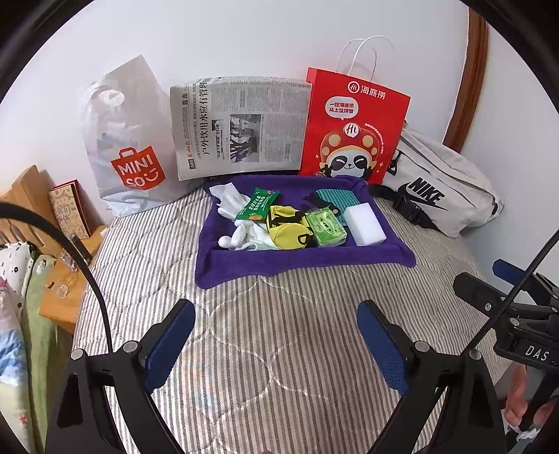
the green sachet at (256, 204) ↔ the white soft toy at (241, 237) distance: 0.10 m
depth order the white soft toy at (241, 237) vs the green tissue pack at (327, 227) - farther: the green tissue pack
the white sponge block at (364, 223) to the green tissue pack at (327, 227) dist: 0.07 m
the purple towel at (303, 259)/the green sachet at (256, 204) closer to camera: the purple towel
distance camera to the crumpled white tissue at (227, 198): 0.38 m
